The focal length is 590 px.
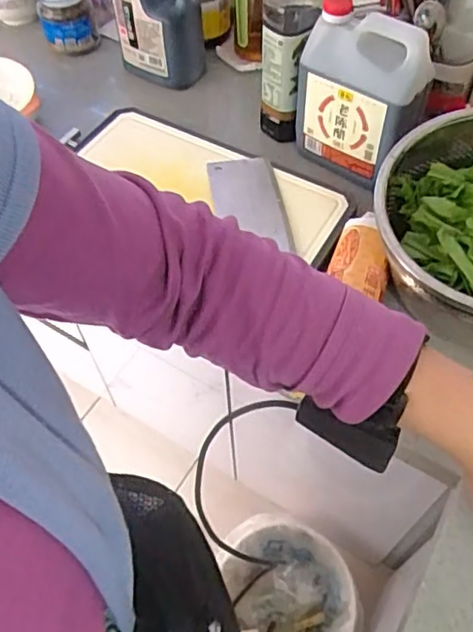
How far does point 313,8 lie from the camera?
76.2 cm

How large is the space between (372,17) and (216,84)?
374 millimetres

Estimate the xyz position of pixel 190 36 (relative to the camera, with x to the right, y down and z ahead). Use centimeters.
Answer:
(-7.5, -45.3, 92.2)

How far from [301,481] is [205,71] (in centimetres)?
80.4

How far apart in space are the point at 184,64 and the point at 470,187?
1.762 feet

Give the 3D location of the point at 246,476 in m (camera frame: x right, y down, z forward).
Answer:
(0.022, 0.337, 1.259)

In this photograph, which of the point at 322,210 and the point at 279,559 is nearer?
the point at 322,210

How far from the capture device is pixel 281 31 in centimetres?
73.0

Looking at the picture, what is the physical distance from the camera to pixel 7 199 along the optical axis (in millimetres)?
252

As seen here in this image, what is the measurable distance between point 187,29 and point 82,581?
841 millimetres

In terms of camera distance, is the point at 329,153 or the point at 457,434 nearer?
the point at 457,434

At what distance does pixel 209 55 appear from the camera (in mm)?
1011

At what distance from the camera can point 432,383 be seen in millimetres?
352

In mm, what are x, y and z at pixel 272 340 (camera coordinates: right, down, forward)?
(22, 14, 347)

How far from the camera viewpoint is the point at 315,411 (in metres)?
0.40

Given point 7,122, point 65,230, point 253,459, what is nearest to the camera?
point 7,122

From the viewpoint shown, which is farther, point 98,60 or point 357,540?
point 357,540

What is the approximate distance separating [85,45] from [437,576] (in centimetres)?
95.6

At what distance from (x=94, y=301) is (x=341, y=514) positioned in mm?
987

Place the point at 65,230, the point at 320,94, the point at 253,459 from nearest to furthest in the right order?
the point at 65,230, the point at 320,94, the point at 253,459

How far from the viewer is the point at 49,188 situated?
265mm

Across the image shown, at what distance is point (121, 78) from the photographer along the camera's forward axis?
1.02m

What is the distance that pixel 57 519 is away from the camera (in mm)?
280
